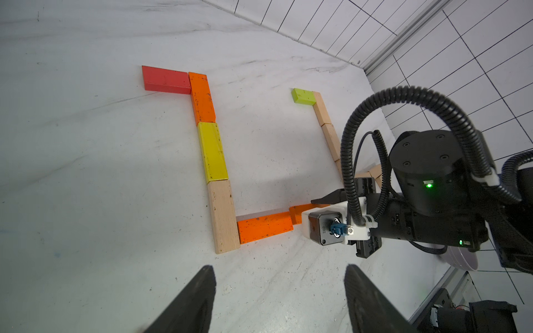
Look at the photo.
How far forward is the red rectangular block at pixel x=161, y=80, measured from the fingertips along where the gripper points (centimetres)? Around 23 cm
Ignoring left-right and up-down, how far ahead of the fingers along the gripper's axis is the plain wooden block at pixel x=219, y=189 (centimetres)? Around 16 cm
in gripper frame, up/down to the red rectangular block at pixel x=161, y=80 (centimetres)? 7 cm up
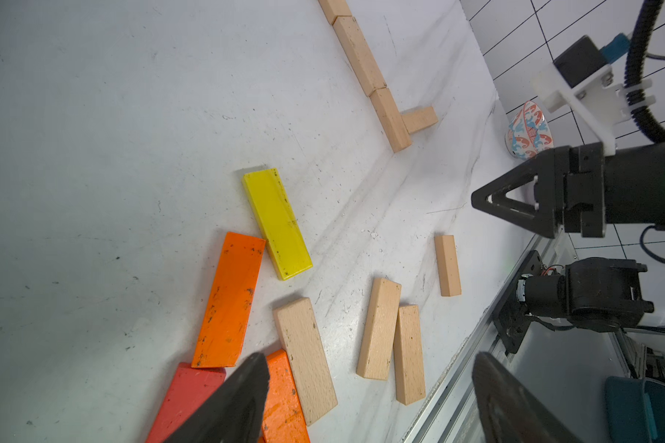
How far forward is the red block at pixel x=194, y=385, measured from the fingertips along where the gripper points (centimetres)? Around 4 cm
Ignoring left-right and up-down, how far ahead of the fingers along the gripper's axis is the yellow block at pixel x=272, y=209 (centimetres)? Around 13 cm
in gripper frame, up/down to the red block at pixel x=194, y=385 (centimetres)? 7 cm down
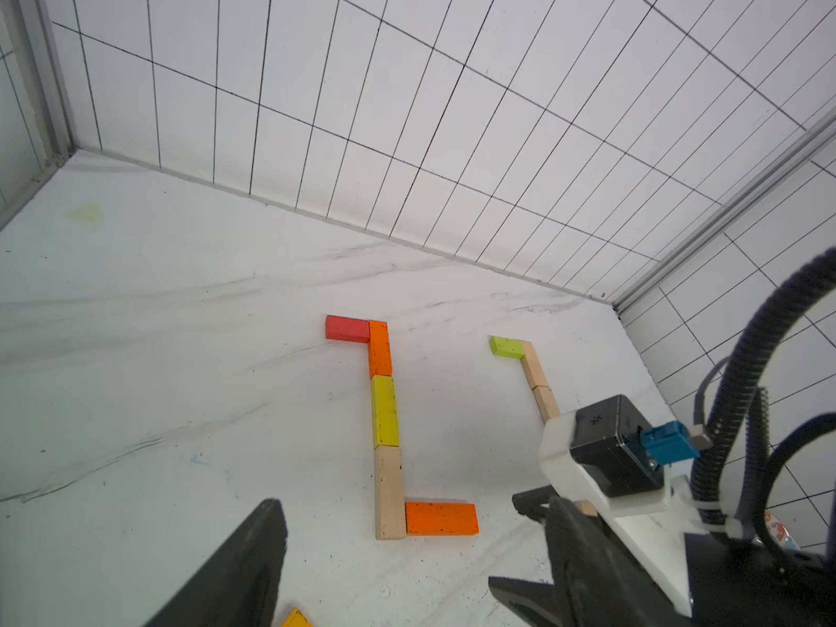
How far forward is the orange block at pixel x=433, y=519, measured from the fingertips along where the gripper points (centimetres)? Around 19 cm
Ignoring left-right and up-down, how far ahead of the fingers along the gripper's axis is the plain wooden block at pixel x=391, y=514 (centimetres)? Around 18 cm
in gripper frame, up/down to the plain wooden block at pixel x=391, y=514 (centimetres)? 25 cm down
